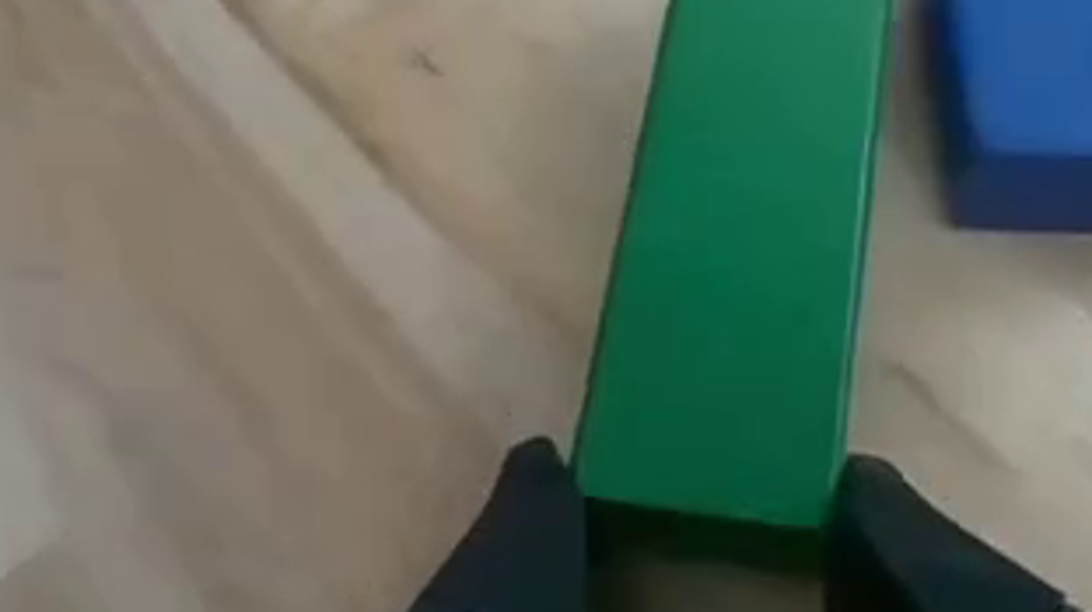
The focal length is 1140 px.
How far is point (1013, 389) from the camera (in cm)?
10.8
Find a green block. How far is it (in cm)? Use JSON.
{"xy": [712, 431], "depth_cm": 9.2}
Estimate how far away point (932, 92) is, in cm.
12.0
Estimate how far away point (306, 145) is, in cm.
11.9
